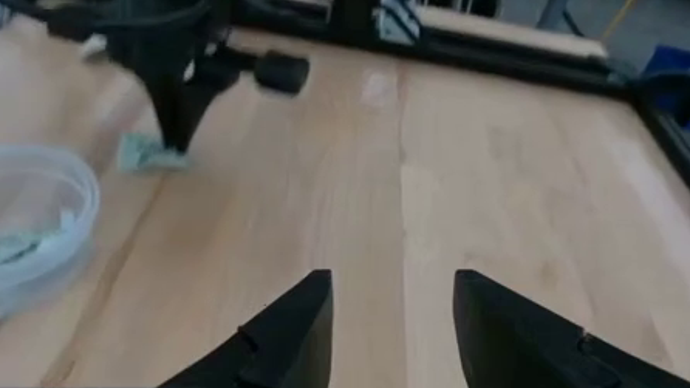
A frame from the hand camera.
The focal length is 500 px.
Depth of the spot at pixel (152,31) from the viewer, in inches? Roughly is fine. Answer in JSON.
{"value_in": 11}

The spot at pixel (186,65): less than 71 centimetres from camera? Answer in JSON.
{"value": true}

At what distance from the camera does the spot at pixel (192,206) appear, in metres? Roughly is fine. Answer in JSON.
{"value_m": 0.37}

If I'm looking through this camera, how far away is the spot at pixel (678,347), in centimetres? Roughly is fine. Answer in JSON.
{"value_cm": 35}

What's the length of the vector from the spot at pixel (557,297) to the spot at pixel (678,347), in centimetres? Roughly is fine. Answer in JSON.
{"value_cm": 9}

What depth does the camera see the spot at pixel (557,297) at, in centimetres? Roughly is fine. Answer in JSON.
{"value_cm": 37}

